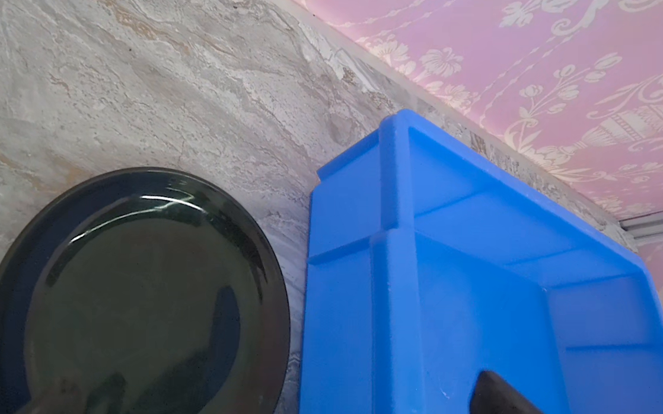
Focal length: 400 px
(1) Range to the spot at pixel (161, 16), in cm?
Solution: 25.9 cm.
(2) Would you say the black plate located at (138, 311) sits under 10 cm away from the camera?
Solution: No.
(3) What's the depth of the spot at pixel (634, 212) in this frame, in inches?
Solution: 32.2 in.
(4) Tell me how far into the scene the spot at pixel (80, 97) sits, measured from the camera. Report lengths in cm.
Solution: 20.8 cm.
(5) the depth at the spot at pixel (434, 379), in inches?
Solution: 13.0 in.
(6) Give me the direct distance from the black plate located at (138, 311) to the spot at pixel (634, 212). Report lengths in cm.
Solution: 89.4 cm.
